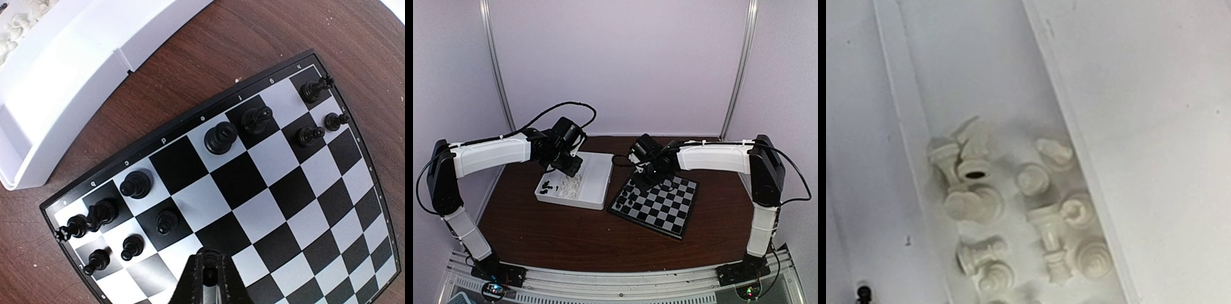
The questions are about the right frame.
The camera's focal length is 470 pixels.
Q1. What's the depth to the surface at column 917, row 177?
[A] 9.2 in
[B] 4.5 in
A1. A

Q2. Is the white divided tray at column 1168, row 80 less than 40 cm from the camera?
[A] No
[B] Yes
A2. B

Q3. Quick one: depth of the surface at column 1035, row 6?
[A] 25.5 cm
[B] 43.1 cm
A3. A

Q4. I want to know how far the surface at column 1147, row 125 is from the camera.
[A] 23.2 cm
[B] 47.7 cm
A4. A

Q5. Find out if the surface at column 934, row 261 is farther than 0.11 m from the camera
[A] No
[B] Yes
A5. B

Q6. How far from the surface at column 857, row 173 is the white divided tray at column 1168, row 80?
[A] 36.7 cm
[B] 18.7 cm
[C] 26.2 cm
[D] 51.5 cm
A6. B

